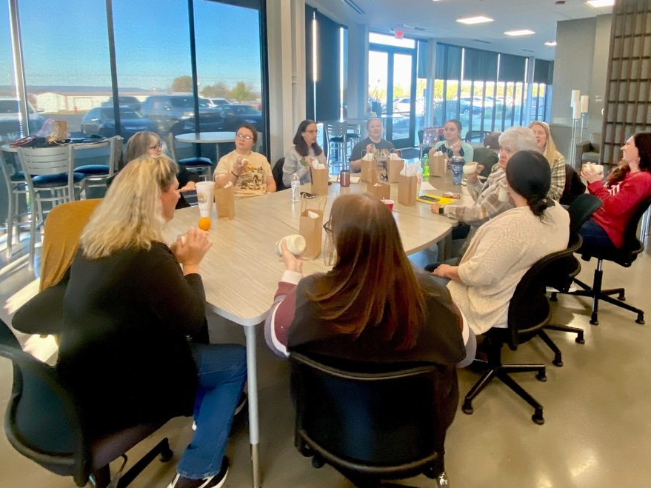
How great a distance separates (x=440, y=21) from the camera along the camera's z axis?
899 centimetres

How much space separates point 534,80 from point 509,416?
15.9 meters

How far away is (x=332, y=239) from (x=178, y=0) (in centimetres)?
584

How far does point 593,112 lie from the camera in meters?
8.40

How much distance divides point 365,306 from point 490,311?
1.09 meters

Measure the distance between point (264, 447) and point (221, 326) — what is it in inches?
43.2

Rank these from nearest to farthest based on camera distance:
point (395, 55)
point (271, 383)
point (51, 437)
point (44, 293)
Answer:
point (51, 437)
point (44, 293)
point (271, 383)
point (395, 55)

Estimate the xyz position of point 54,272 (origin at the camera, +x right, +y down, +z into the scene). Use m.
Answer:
(-1.02, 0.11, 1.95)

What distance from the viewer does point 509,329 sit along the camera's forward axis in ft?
6.86

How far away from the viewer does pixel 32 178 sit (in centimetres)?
425

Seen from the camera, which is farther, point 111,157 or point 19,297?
point 111,157

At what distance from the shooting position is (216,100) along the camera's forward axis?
21.9 feet

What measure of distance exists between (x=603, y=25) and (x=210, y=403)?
29.2 feet

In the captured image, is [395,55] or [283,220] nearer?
[283,220]

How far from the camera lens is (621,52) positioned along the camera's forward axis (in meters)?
6.15

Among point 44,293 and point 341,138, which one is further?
point 341,138

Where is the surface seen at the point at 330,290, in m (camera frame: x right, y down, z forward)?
(0.01, 0.11, 1.23)

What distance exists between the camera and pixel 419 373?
1.18m

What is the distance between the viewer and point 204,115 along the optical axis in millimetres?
6613

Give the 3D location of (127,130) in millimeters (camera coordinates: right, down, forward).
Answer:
(-2265, -1298, 5970)

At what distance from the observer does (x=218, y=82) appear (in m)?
6.60

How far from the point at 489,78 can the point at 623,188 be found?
12.2 m

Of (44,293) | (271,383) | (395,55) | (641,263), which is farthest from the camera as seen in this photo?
(395,55)
